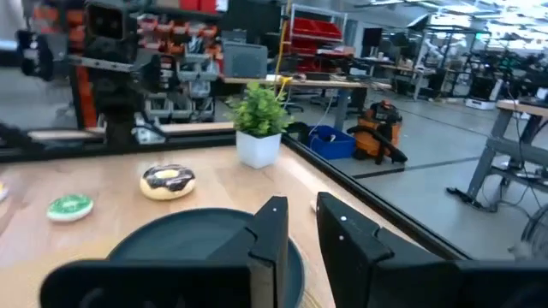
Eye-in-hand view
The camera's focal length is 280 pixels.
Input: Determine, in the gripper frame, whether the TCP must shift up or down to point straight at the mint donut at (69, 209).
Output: down
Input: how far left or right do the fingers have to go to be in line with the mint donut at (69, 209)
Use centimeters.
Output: left 27 cm
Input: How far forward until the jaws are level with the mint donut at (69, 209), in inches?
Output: 8 in
